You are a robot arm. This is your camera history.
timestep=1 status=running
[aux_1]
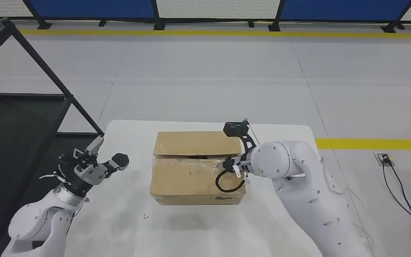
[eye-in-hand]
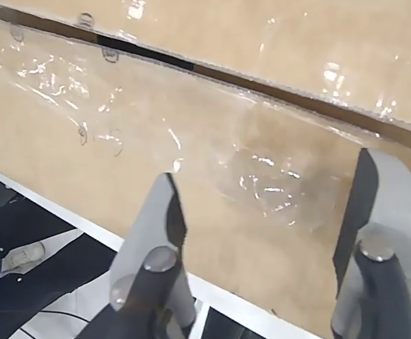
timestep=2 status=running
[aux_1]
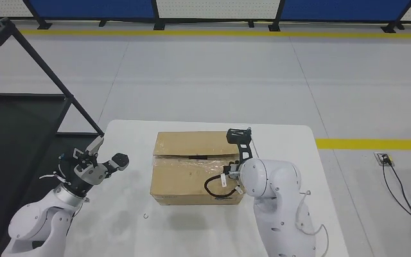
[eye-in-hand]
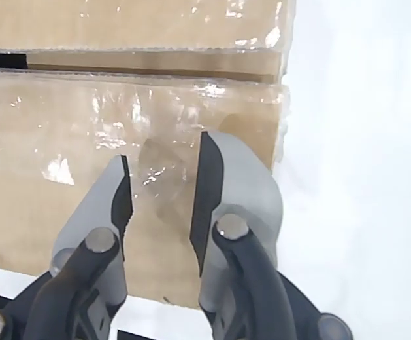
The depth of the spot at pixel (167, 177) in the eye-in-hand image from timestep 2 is fifteen centimetres.
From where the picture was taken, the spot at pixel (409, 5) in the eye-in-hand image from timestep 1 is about nine centimetres away.
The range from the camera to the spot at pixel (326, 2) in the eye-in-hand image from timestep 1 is ten centimetres.
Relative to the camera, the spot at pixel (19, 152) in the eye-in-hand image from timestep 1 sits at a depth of twenty-five centimetres.
